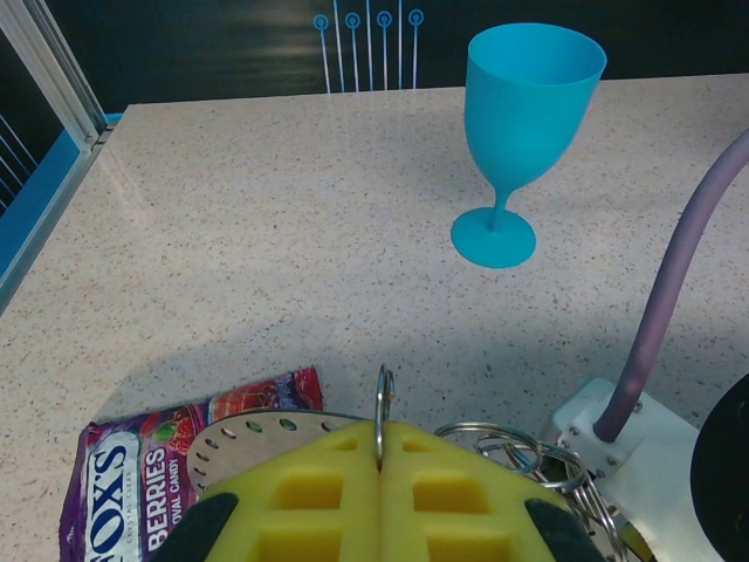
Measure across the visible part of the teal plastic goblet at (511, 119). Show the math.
True size ≈ 18.2 cm
Endpoints: (460, 253), (548, 25)
Size in pixels = √((548 - 460)² + (253 - 25)²) = 244 px
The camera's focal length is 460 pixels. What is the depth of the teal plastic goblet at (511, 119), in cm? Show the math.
Distance from the camera = focal length × true size / size in pixels = 460 × 18.2 / 244 = 34.3 cm
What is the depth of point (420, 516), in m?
0.059
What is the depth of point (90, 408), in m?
0.320
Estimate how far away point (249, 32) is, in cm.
53.3
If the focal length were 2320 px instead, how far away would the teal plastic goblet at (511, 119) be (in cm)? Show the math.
Distance from the camera = focal length × true size / size in pixels = 2320 × 18.2 / 244 = 173.0 cm
